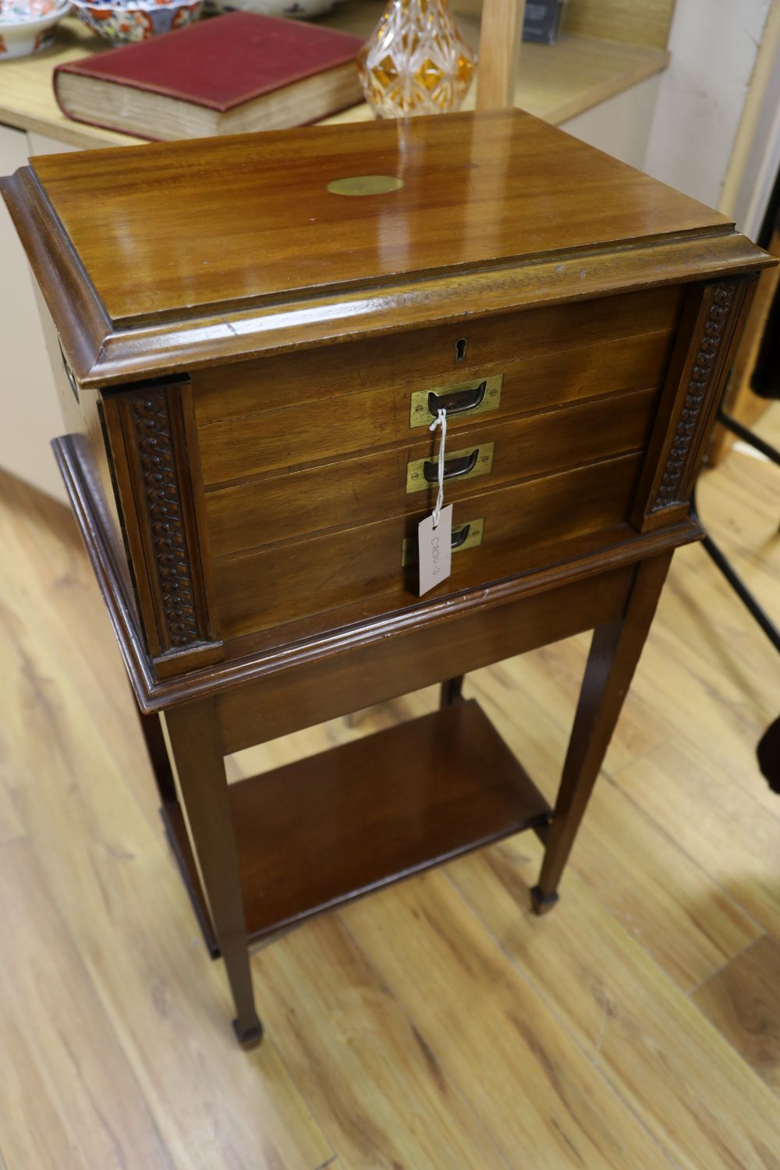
the depth at the white string on tag @ [441, 462] (inches)?
That's 40.9 in.
How far is the paper price tag @ [435, 549] from where the picture was taken (inches)?
Roughly 42.6 in.
What distance separates the dark book @ [215, 79] from the camera (inches)?
Somewhere near 52.0 in.
